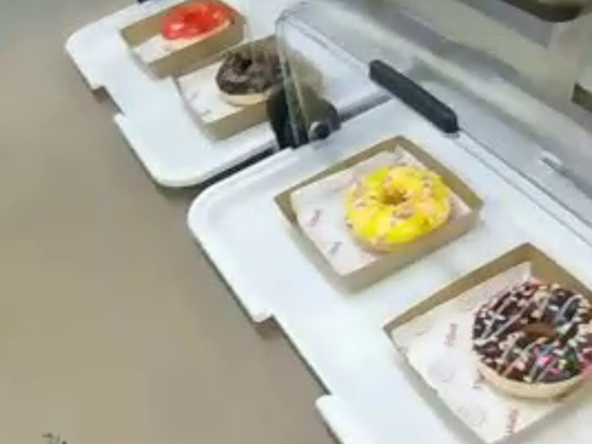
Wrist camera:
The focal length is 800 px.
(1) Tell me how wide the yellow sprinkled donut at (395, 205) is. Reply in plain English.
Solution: The yellow sprinkled donut at (395, 205) has a width of 9.0 centimetres.
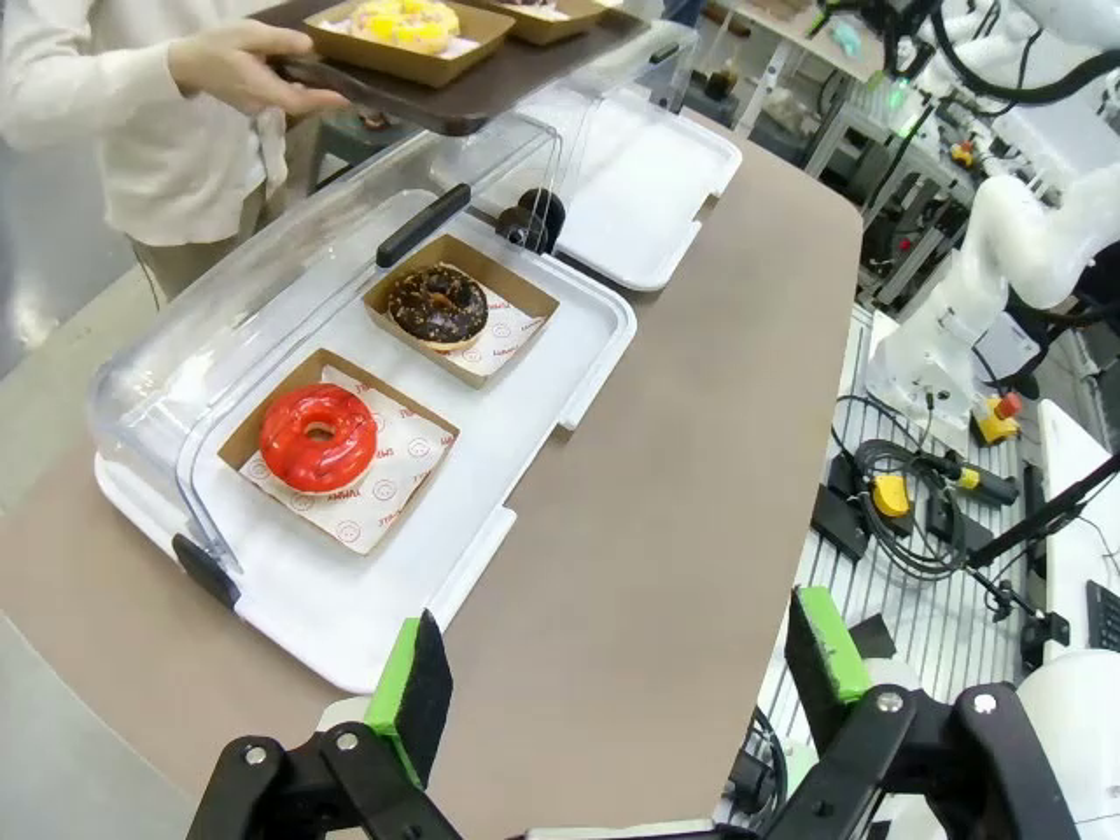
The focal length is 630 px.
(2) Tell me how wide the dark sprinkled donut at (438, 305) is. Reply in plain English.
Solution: The dark sprinkled donut at (438, 305) has a width of 9.3 centimetres.
